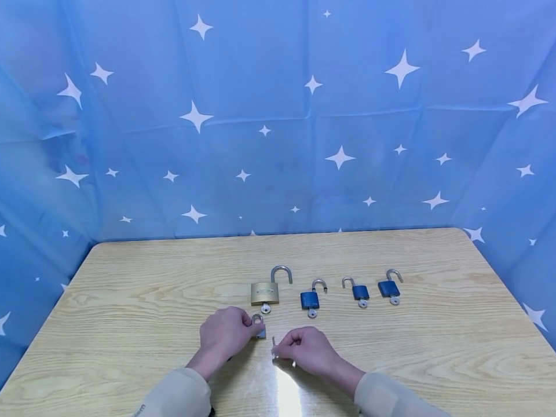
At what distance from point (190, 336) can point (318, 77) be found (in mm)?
589

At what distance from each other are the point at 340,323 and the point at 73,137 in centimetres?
67.5

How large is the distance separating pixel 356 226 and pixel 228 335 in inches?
17.51

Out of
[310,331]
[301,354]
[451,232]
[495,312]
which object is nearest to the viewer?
[301,354]

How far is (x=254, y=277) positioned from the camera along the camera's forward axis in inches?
25.10

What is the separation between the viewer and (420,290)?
591 millimetres

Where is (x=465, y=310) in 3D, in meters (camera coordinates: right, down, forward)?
(0.389, 0.235, 0.558)

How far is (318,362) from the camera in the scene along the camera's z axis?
40.4cm

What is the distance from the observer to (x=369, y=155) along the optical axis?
1.914 ft

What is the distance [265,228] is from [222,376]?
1.207ft

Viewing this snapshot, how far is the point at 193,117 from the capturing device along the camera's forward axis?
0.51 metres

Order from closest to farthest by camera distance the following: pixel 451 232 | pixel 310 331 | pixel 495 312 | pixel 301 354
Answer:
pixel 301 354, pixel 310 331, pixel 495 312, pixel 451 232

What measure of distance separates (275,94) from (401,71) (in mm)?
222

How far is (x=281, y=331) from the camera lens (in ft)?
1.75

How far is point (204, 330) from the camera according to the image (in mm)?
467

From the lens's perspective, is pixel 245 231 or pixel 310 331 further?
pixel 245 231

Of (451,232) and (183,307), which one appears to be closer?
(183,307)

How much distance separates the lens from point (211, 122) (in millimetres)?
516

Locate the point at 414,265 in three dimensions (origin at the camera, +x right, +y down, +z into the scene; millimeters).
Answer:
(327, 151, 647)

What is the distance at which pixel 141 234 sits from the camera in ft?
2.38

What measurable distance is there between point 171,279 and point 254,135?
413mm

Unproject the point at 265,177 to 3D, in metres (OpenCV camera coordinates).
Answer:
(-0.028, -0.076, 0.612)

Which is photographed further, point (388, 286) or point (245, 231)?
point (245, 231)
